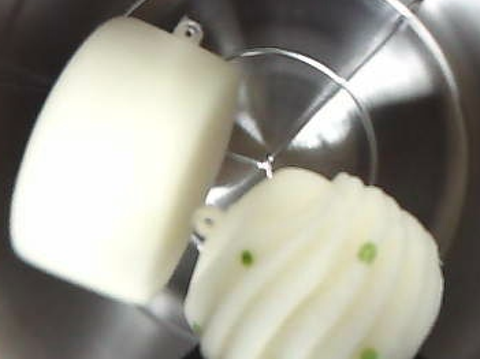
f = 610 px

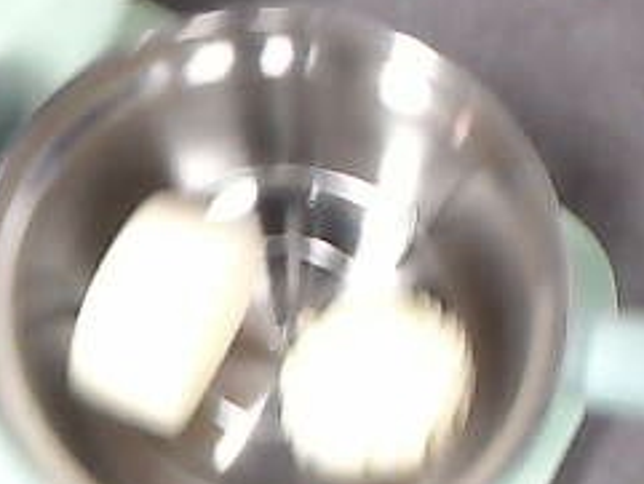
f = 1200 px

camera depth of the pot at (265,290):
33.9 cm
